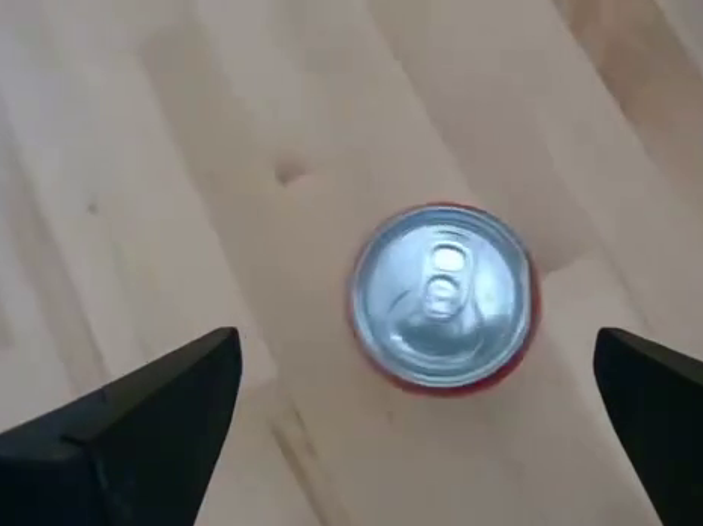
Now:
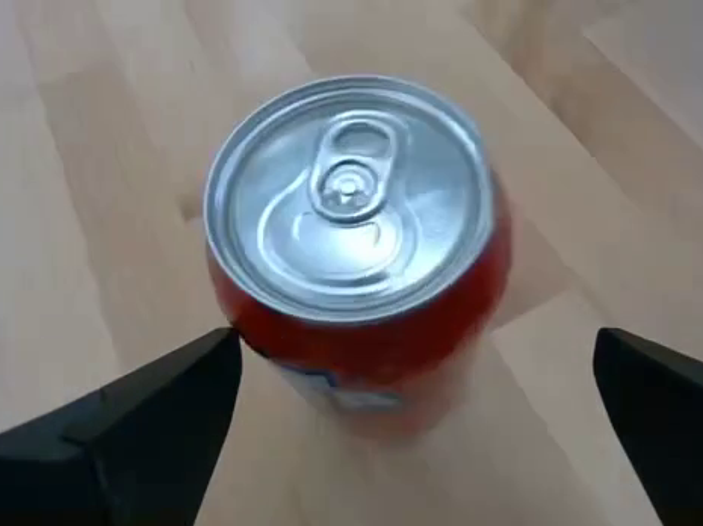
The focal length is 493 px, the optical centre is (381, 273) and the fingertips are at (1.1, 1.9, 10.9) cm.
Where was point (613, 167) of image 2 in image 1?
[648, 137]
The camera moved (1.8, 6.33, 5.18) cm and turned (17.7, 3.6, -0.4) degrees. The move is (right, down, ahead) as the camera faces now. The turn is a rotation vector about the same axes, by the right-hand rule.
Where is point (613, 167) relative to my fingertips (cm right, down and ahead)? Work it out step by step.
Match in image 1: (648, 137)
Lens distortion: small
Without the rotation = (648, 137) rotated by (-17.7, -3.6, 0.4) degrees = (601, 296)
Parallax in y = 296 - 167 = 129 px
Pixels from centre = 296 - 273 = 23 px
Depth = (focal length * move down - pixels from centre * move ahead) / parallax = (493 * 6.33 - 23 * 5.18) / 129 = (3120.69 - 119.14) / 129 = 3001.55 / 129 = 23.3 cm
Right of the camera = (x - centre x) * depth / focal length = (613 - 381) * 23.3 / 493 = 11.0 cm
Down from the camera = (y - centre y) * depth / focal length = (167 - 273) * 23.3 / 493 = -5.0 cm
Offset = (right, down, depth) - fingertips = (11.0, -5.0, 23.3) - (1.1, 1.9, 10.9) = (9.9, -6.9, 12.4) cm
Between the fingers? no
